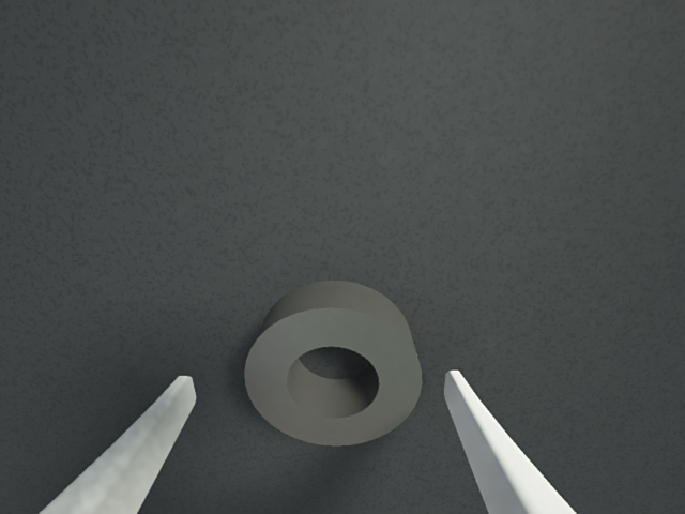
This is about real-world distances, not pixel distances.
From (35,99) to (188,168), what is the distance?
47 millimetres

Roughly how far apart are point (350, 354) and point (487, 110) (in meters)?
0.10

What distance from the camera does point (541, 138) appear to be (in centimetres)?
9.3

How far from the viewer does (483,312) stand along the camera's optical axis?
11.7cm

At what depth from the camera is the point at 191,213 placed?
0.345 ft

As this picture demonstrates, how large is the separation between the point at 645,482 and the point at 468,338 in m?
0.13

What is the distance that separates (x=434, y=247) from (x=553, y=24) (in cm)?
6.8

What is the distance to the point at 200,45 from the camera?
0.09 m

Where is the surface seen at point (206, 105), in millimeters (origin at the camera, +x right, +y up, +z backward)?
(-41, 45, -92)

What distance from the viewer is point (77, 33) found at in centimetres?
8.6

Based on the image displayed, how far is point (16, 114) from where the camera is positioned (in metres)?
0.10

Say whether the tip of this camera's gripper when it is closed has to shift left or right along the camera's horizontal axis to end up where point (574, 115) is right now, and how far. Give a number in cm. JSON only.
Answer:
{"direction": "right", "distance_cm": 7.6}

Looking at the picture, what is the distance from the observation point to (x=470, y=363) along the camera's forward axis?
12.6cm

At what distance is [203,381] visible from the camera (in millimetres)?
133

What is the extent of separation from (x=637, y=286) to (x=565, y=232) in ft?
0.12

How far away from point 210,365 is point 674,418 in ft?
0.66

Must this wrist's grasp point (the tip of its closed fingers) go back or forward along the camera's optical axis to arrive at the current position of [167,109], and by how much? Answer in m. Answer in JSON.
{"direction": "back", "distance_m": 0.021}

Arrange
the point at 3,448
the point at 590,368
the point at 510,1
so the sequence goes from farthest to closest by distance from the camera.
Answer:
1. the point at 3,448
2. the point at 590,368
3. the point at 510,1

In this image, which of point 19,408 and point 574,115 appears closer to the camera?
point 574,115

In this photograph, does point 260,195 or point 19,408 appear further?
point 19,408

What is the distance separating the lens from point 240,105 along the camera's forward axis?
0.302 ft

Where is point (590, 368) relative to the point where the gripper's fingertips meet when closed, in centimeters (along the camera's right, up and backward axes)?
(10.9, 0.2, -1.1)

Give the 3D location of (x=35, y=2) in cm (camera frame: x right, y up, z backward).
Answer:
(-8.3, 6.9, -8.4)

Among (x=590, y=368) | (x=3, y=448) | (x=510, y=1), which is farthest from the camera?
(x=3, y=448)

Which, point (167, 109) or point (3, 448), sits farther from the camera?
point (3, 448)

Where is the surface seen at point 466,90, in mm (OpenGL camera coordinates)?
(36, 48, -89)

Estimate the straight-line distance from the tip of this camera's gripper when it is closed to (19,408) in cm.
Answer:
14.4
